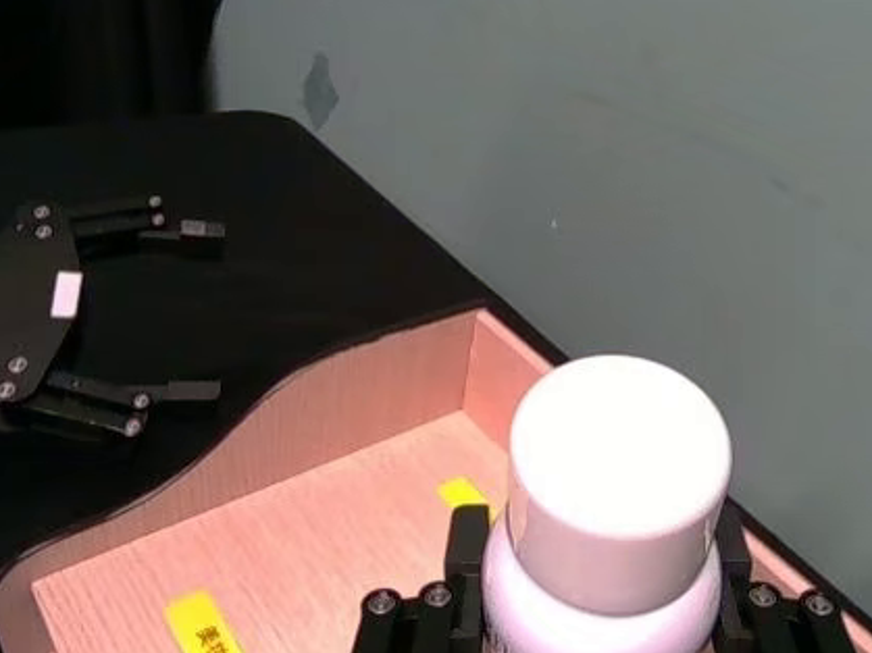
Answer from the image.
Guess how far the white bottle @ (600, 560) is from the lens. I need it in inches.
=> The white bottle @ (600, 560) sits about 4.6 in away.
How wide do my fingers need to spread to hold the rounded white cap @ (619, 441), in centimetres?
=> About 3.1 cm, judging by the image.
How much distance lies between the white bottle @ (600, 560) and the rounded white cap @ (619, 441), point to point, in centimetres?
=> roughly 1.8 cm
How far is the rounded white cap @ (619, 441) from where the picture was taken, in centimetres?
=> The rounded white cap @ (619, 441) sits about 12.5 cm away.
